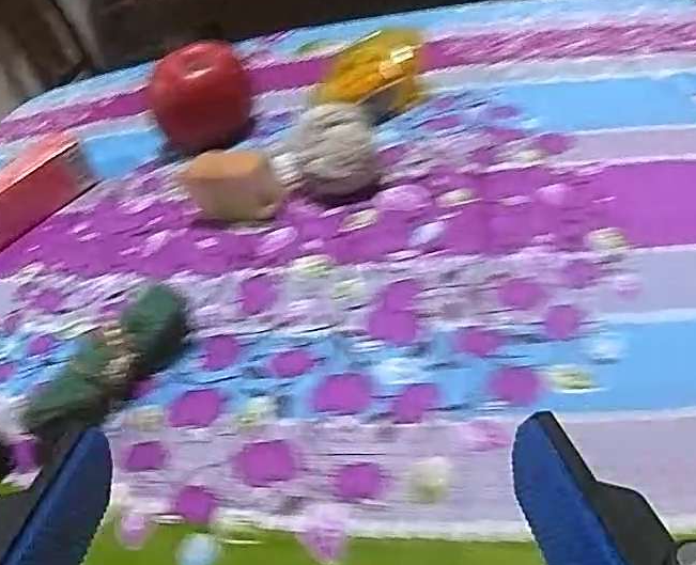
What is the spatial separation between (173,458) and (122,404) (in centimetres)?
4.8

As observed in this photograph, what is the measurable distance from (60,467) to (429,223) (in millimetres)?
277

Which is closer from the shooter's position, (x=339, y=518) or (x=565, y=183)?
(x=339, y=518)

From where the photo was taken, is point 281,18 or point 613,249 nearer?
point 613,249

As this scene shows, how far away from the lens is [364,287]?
1.057ft

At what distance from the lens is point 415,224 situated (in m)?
0.355

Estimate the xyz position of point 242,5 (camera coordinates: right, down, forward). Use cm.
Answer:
(-20.3, -54.3, 119.6)

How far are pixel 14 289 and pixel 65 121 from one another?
337mm

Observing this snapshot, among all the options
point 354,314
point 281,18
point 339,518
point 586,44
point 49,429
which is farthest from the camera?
point 281,18

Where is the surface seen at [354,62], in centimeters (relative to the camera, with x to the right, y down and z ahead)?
(0.6, -15.5, 44.7)

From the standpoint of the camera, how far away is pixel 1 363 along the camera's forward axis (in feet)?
1.120

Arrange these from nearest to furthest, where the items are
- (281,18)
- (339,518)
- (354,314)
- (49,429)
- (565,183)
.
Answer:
(339,518), (49,429), (354,314), (565,183), (281,18)

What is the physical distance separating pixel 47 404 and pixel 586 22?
21.32 inches

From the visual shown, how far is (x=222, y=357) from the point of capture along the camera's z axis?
0.305 meters

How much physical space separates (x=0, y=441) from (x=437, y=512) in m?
0.188

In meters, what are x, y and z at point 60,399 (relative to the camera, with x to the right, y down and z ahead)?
(-0.127, 0.053, 0.268)

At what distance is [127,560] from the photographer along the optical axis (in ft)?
0.732

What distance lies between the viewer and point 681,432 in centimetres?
21.4

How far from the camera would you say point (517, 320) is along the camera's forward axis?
28.0cm

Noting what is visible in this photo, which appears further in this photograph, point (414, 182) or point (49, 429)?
point (414, 182)

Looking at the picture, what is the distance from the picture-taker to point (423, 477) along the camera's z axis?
8.98 inches

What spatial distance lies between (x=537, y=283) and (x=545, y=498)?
0.659 feet

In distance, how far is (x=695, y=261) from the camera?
11.01 inches
